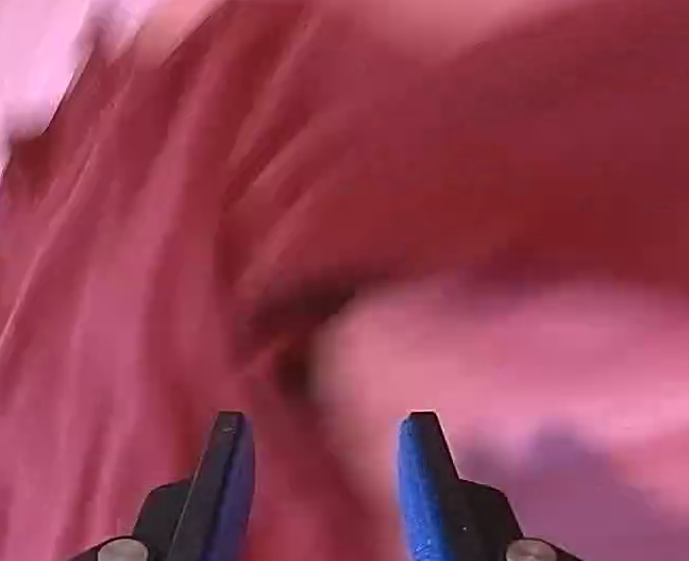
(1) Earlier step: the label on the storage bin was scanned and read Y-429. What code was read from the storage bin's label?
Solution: The storage bin's label read Y-429.
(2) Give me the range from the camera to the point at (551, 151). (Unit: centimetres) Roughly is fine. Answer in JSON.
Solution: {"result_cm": 17}
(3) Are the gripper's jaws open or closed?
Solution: The gripper's jaws are open, with a gap between them.
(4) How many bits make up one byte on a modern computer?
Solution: Eight bits
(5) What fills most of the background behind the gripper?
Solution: Rumpled reddish fabric fills most of the background.
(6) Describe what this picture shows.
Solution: A blurry close-up from a gripper's camera shows two black fingers with blue inner pads in front of creased red and pink cloth.
